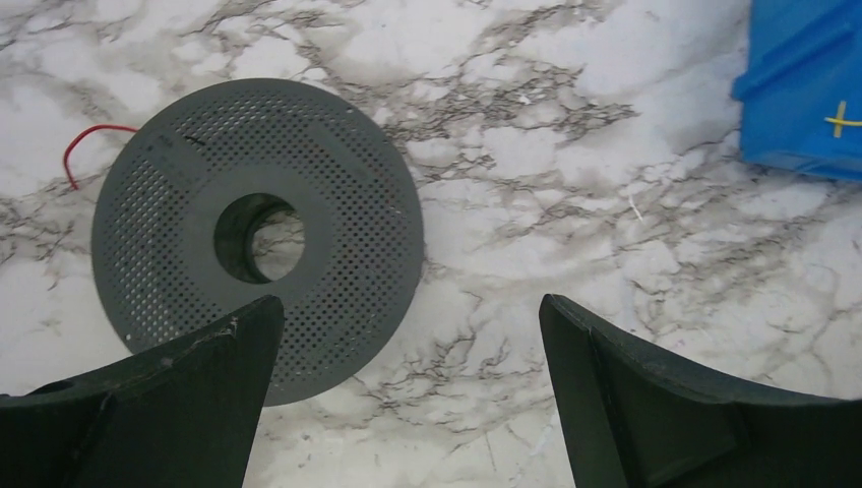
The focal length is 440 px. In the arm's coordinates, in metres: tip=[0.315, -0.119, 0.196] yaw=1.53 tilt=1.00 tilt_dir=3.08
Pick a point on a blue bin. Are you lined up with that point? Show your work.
Blue bin: pixel (797, 90)
Going straight down, the gripper lands at: (413, 304)
Error right in the picture ≈ 0.251 m
Error up in the picture ≈ 0.138 m
Picture right, in the arm's axes = (cos(yaw), sin(yaw)) = (cos(1.53), sin(1.53)) = (0.041, 0.999)
Picture up, in the arm's axes = (-sin(yaw), cos(yaw)) = (-0.999, 0.041)
Move = error right * picture right + error up * picture up = 0.251 * (0.041, 0.999) + 0.138 * (-0.999, 0.041) = (-0.128, 0.256) m
Goal = tip + move = (0.315, -0.119) + (-0.128, 0.256) = (0.187, 0.137) m
Length of the move = sqrt((-0.128)^2 + 0.256^2) = 0.286 m
Lined up (within 0.02 m)? 0.286 >= 0.02, so no
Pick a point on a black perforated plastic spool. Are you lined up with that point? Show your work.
Black perforated plastic spool: pixel (267, 139)
Going straight down, the gripper lands at: (413, 304)
Error right in the picture ≈ -0.089 m
Error up in the picture ≈ 0.099 m
Picture right, in the arm's axes = (cos(yaw), sin(yaw)) = (cos(1.53), sin(1.53)) = (0.041, 0.999)
Picture up, in the arm's axes = (-sin(yaw), cos(yaw)) = (-0.999, 0.041)
Move = error right * picture right + error up * picture up = -0.089 * (0.041, 0.999) + 0.099 * (-0.999, 0.041) = (-0.103, -0.085) m
Goal = tip + move = (0.315, -0.119) + (-0.103, -0.085) = (0.212, -0.204) m
Length of the move = sqrt((-0.103)^2 + (-0.085)^2) = 0.134 m
Lined up (within 0.02 m)? 0.134 >= 0.02, so no
